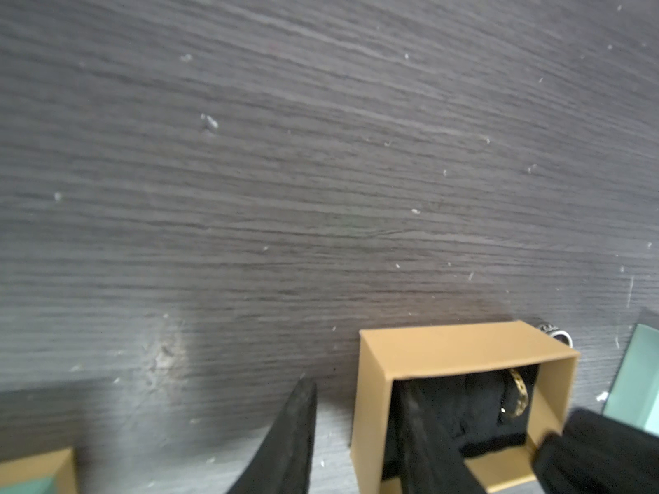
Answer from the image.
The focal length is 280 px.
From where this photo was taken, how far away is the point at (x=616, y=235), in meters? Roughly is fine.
Around 0.12 meters.
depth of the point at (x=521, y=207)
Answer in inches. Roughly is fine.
Depth: 4 inches.
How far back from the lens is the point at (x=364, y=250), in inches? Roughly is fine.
It's about 4 inches away.
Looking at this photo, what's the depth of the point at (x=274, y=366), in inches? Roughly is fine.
I'd say 4 inches.
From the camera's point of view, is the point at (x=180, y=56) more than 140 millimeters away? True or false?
false
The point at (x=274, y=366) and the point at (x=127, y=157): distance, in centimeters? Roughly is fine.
I'd say 7 centimeters.
